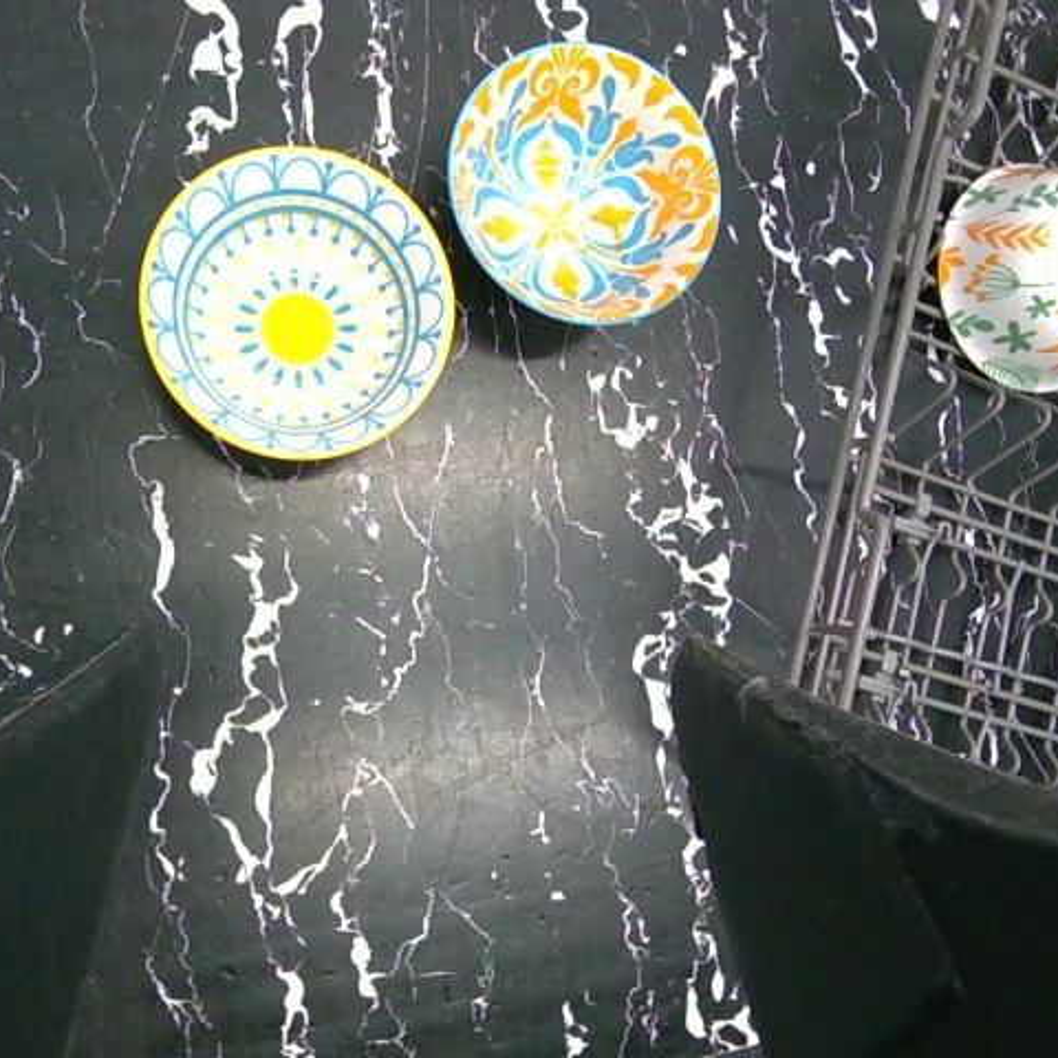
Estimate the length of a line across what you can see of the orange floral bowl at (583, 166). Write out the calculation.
True size ≈ 12.0 cm
Edges: (450, 185), (719, 185)
Apparent size = 719 − 450 = 269 px
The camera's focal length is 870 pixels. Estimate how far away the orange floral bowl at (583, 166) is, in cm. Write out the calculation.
Distance from the camera = focal length × true size ÷ apparent size = 870 × 12.0 ÷ 269 = 38.8 cm
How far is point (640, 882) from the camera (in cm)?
42.2
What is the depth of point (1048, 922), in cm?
5.8
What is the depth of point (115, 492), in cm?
37.4
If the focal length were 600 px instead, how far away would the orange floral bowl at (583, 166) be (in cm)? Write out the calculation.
Distance from the camera = focal length × true size ÷ apparent size = 600 × 12.0 ÷ 269 = 26.8 cm
